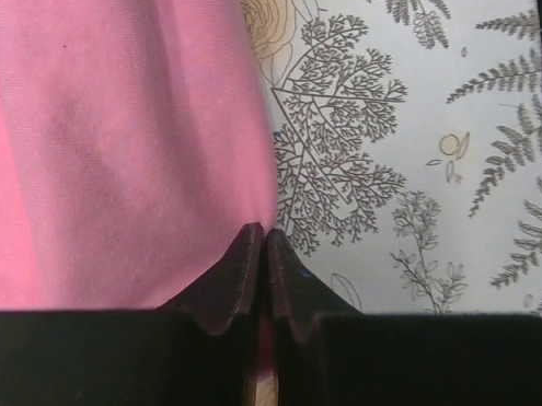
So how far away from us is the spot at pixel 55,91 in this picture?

13.9cm

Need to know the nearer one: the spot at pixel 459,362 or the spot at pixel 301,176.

The spot at pixel 459,362

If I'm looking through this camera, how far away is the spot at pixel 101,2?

13.8cm

